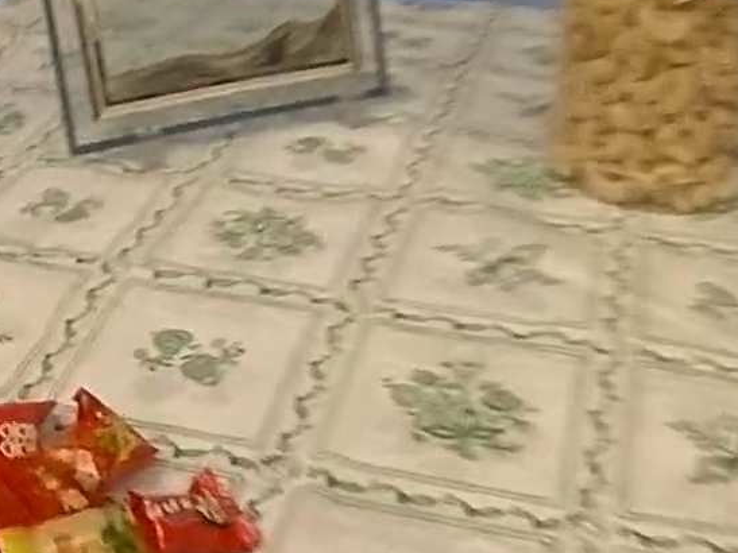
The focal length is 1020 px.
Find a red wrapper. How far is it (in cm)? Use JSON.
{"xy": [188, 528], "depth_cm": 29.3}
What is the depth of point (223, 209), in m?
0.453
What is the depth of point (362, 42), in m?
0.512
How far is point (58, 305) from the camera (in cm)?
40.2
